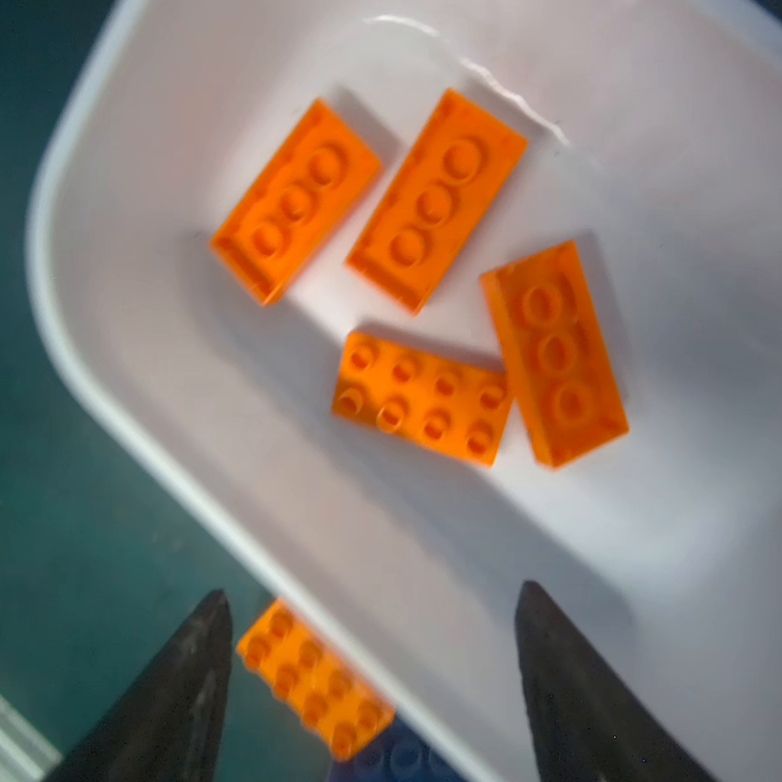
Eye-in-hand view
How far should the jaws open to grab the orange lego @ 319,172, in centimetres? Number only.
3.3

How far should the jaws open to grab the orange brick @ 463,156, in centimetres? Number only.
3.1

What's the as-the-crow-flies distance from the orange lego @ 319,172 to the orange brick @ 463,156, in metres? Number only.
0.050

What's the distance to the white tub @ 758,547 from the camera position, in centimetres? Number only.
14.4

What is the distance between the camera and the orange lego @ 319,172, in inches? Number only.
6.1

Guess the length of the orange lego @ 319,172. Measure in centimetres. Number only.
6.3

